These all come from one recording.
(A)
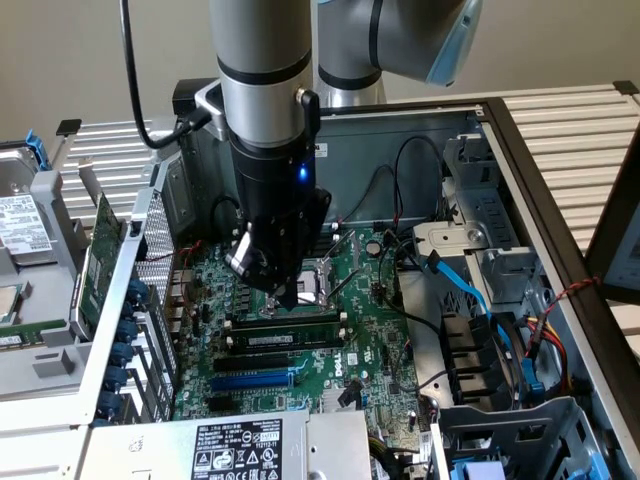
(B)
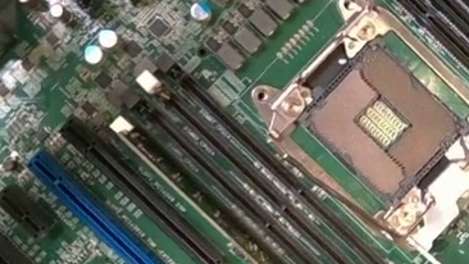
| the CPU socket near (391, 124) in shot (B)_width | 0.086 m. |
